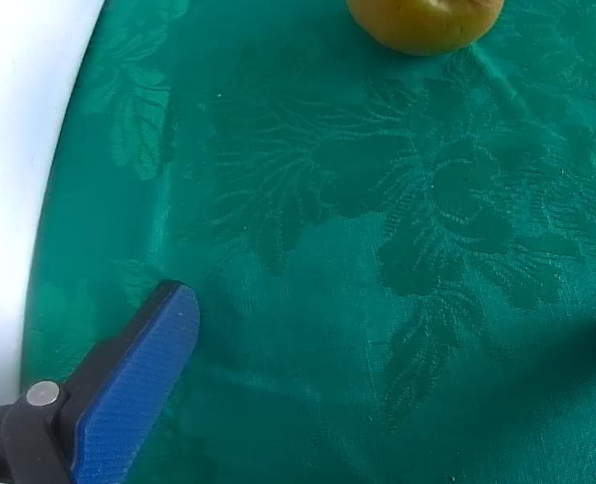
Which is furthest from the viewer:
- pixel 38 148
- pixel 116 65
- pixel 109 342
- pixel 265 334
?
pixel 116 65

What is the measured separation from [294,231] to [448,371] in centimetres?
5.3

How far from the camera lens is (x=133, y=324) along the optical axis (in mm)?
103

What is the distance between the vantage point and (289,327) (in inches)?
4.74

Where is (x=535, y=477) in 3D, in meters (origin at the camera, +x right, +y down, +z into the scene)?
(0.048, 0.055, 0.093)

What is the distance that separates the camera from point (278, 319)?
0.122 m

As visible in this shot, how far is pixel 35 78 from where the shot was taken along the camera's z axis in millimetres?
146

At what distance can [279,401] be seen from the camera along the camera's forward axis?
11.3cm

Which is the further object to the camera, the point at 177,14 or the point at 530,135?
the point at 177,14

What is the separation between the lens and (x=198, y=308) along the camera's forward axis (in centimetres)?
12.6

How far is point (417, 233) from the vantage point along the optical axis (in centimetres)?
12.4

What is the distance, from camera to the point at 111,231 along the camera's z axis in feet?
0.465

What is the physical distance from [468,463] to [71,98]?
6.90 inches

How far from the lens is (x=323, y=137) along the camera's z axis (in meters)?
0.142

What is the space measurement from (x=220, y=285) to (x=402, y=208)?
2.02 inches

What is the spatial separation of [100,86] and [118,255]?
7.2cm

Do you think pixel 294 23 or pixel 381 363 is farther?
pixel 294 23

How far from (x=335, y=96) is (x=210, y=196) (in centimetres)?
4.9

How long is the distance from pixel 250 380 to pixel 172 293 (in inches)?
1.06

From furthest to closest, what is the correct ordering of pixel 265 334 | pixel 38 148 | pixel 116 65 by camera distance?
1. pixel 116 65
2. pixel 38 148
3. pixel 265 334

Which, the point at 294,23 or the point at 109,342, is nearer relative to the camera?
the point at 109,342

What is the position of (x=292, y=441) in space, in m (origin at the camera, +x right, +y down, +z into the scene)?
(-0.003, 0.046, 0.109)

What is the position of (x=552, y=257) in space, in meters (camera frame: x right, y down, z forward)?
(0.063, 0.006, 0.113)
